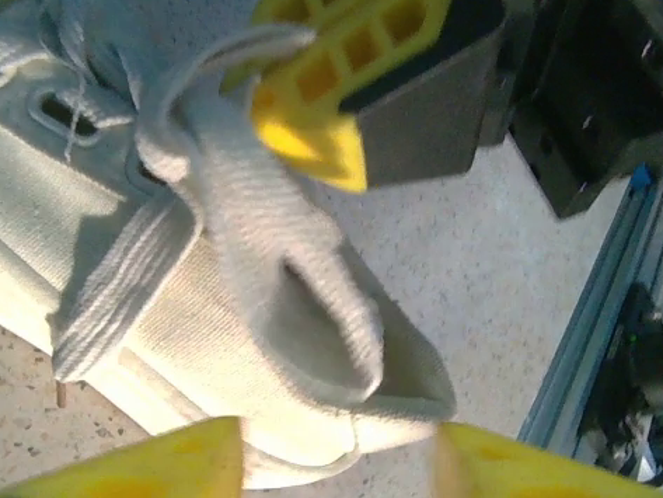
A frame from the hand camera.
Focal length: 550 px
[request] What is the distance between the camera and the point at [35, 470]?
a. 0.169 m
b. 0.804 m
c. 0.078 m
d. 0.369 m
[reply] a
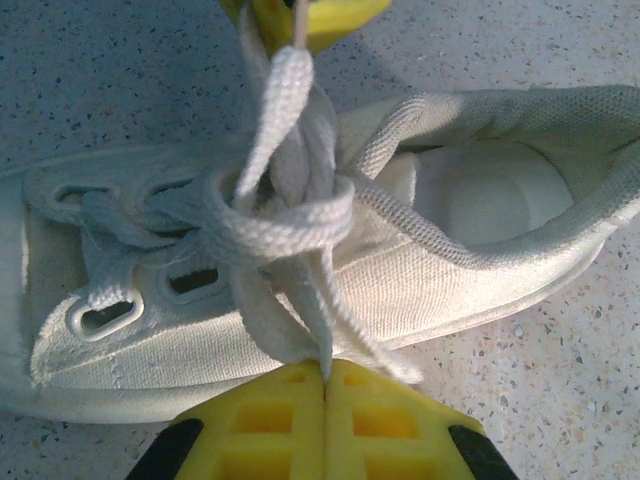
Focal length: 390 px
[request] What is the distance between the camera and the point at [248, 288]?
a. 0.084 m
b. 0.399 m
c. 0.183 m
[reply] a
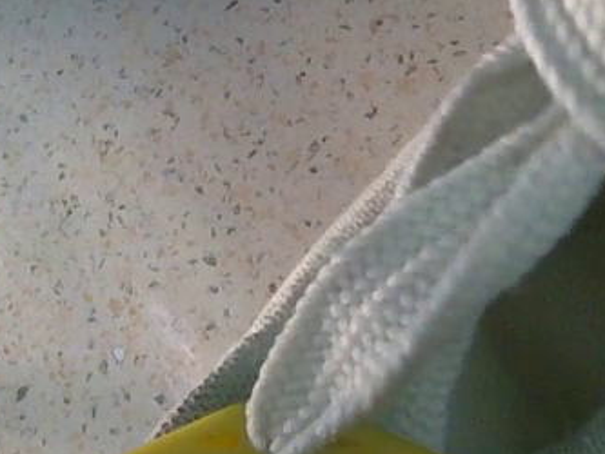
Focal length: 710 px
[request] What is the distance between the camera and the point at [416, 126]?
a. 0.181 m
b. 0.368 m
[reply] a
